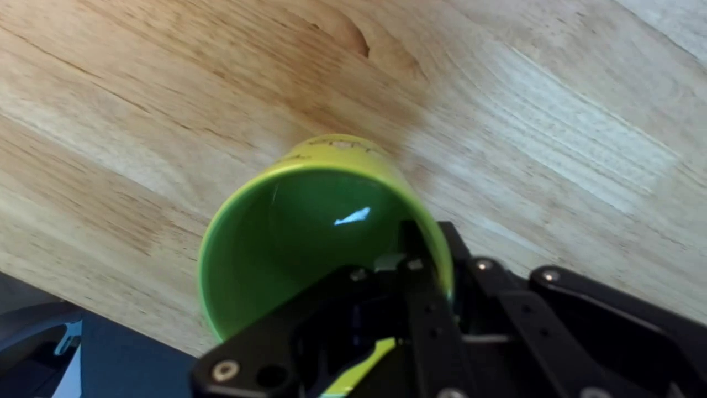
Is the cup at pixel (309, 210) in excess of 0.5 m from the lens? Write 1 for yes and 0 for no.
0
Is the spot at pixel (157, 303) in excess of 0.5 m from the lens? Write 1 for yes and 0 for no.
0
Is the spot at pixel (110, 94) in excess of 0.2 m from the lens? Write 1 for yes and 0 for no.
1
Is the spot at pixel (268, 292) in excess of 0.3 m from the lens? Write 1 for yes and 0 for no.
0
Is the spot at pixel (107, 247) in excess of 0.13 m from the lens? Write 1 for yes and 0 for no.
1
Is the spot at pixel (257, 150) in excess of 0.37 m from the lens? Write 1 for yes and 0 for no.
0
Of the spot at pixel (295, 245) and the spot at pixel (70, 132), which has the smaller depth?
The spot at pixel (295, 245)
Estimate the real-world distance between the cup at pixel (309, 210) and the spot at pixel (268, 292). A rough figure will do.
0.05 m
